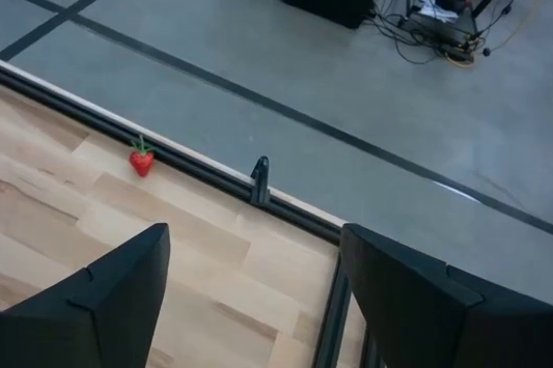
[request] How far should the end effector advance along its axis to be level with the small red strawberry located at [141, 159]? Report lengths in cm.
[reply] 34.1
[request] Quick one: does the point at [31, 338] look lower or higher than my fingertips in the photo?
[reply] lower
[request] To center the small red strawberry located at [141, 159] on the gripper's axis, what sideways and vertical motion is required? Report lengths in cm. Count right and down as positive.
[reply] (-13.6, 7.6)
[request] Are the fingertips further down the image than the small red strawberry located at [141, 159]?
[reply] yes
